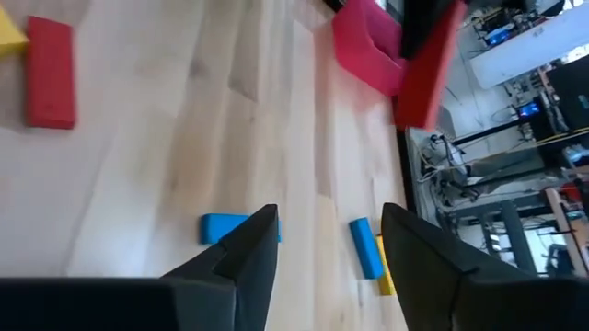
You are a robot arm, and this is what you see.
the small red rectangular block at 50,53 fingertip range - 220mm.
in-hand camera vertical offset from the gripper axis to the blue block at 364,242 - 168mm down.
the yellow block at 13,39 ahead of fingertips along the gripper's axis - 106mm.
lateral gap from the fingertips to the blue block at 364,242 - 73mm to the right.
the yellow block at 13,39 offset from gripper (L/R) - 190mm to the left.
